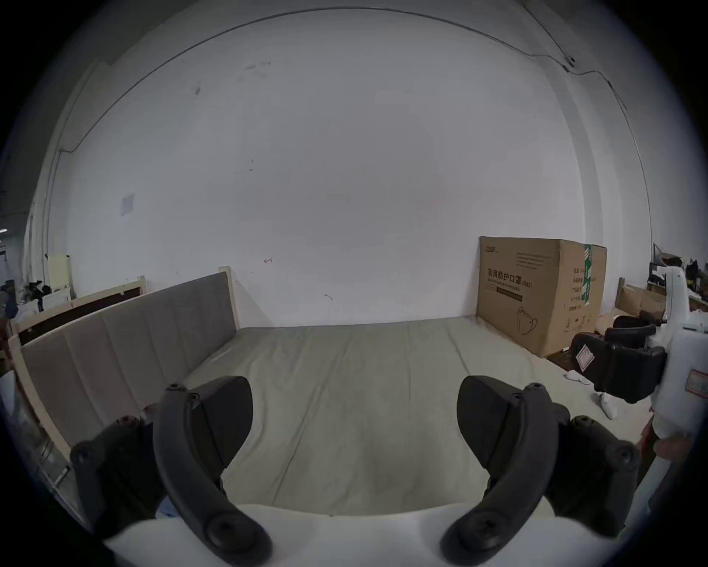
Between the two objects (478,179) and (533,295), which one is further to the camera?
(478,179)

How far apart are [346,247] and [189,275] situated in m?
1.05

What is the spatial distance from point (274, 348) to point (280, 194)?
2.622ft

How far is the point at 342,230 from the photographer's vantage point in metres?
1.08

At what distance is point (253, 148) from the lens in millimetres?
966

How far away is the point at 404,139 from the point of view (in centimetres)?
98.1

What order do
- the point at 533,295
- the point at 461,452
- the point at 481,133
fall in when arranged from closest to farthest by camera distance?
the point at 461,452
the point at 533,295
the point at 481,133

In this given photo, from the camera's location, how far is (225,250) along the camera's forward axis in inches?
42.49

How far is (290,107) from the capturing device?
0.92m

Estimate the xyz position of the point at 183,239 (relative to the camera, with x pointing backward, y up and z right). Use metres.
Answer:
(-1.049, 0.290, -1.110)

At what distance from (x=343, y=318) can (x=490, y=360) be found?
78.8cm

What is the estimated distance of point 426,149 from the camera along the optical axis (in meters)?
0.99

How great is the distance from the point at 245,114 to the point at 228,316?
1238 mm

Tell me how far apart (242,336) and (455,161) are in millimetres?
1577

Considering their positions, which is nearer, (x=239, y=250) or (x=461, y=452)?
(x=461, y=452)

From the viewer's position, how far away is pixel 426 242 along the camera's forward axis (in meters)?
1.11

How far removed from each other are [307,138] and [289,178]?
0.25 metres

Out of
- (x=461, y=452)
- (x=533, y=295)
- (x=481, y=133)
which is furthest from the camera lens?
(x=481, y=133)

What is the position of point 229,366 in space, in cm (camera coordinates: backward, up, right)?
(-73.1, -33.8, -51.6)

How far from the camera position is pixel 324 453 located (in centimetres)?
37.8

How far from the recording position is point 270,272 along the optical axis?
1116 mm

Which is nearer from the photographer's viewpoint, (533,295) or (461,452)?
(461,452)

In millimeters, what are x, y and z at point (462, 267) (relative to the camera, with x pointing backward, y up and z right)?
(-1142, 99, 647)
